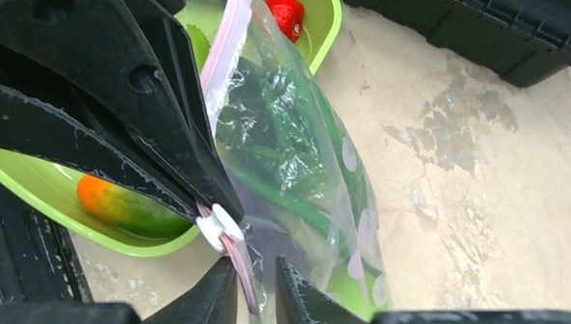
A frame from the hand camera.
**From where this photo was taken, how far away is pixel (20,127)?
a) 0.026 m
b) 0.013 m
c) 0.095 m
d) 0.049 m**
c)

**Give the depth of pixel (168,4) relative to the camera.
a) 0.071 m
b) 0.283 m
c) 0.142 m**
c)

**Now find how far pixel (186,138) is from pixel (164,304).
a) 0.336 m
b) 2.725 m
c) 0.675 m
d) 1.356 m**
a)

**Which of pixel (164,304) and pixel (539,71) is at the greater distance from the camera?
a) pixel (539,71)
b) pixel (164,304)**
a)

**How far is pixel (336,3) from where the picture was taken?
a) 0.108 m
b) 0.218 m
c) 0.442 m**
c)

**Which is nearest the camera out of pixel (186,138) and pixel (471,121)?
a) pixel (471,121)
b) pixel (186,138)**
b)

